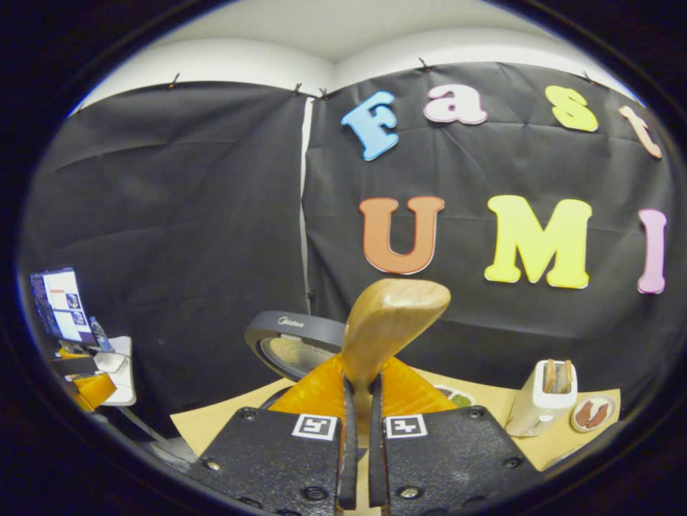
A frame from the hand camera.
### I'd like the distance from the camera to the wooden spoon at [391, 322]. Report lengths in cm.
about 8.2 cm

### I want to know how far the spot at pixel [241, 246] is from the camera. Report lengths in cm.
about 86.4 cm

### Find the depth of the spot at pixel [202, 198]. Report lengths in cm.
about 74.1 cm

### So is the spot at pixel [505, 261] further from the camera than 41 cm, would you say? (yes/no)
yes

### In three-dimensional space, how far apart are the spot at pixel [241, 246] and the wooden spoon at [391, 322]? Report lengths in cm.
about 89.5 cm

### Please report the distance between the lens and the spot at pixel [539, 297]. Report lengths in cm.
about 54.2 cm

